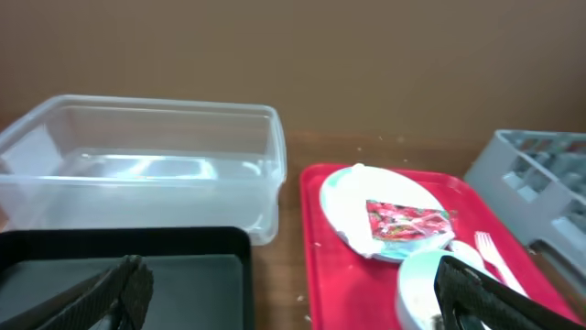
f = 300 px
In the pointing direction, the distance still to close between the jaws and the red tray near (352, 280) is 0.183m.
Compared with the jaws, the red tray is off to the right.
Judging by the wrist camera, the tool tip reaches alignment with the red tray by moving down.
